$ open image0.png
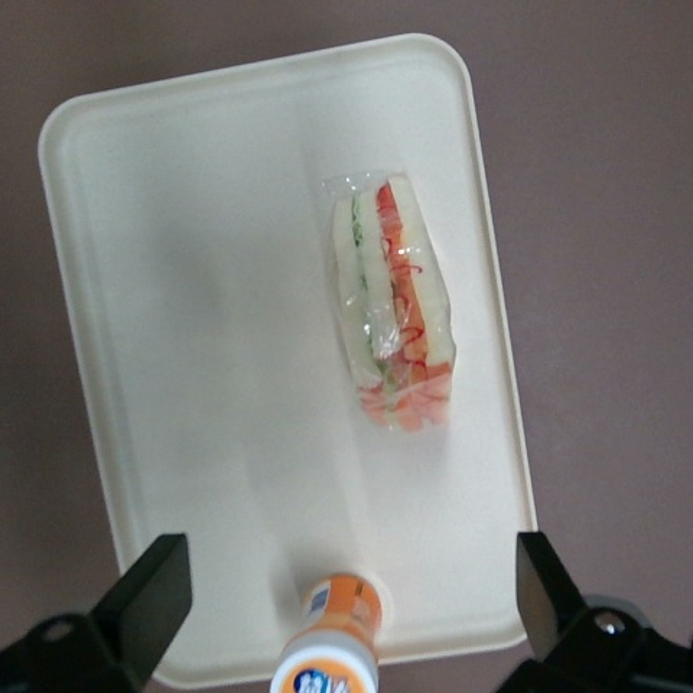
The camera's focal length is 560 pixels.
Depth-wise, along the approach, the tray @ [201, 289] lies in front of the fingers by 0.20 metres.
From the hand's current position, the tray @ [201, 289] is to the left.
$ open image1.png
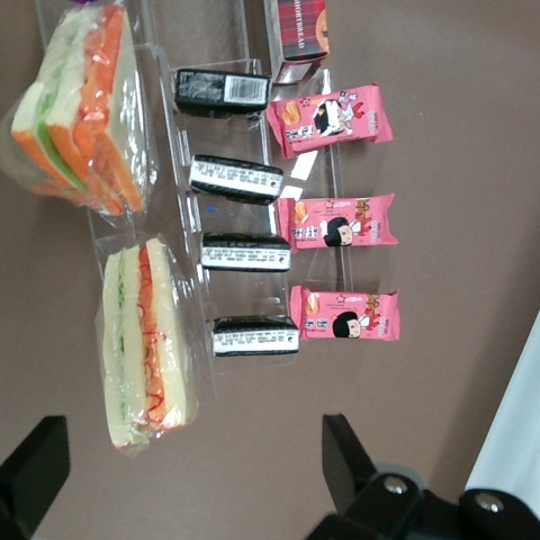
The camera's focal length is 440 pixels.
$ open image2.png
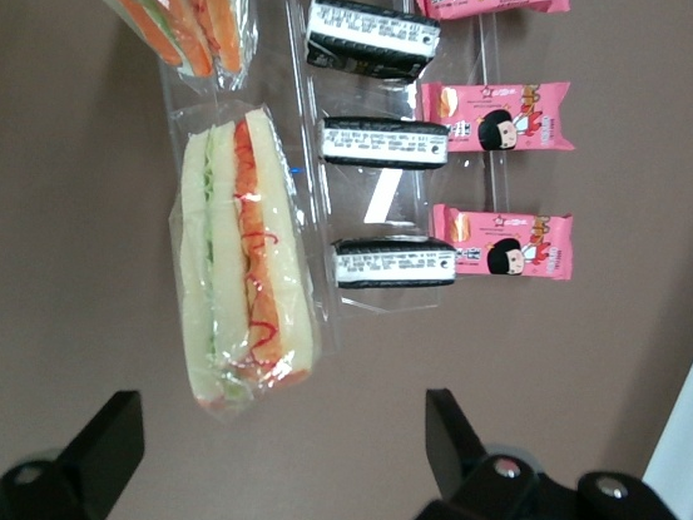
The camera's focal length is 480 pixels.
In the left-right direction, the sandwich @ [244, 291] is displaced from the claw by 0.02 metres to the left.
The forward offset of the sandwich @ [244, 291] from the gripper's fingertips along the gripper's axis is 0.04 metres.
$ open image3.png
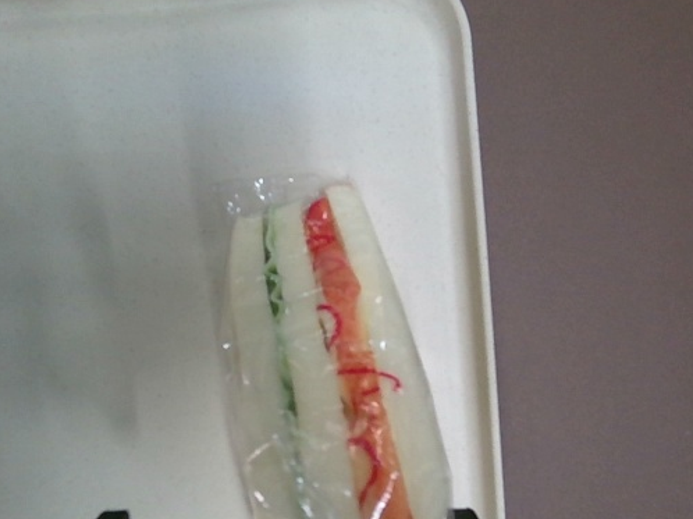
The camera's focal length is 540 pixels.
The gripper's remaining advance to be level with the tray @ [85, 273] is 0.05 metres.
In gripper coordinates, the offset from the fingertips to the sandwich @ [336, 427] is 0.01 metres to the right, 0.03 metres up and 0.01 metres back.
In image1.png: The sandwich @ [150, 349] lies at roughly 0.28 metres from the camera.
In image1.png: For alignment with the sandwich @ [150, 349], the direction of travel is left.
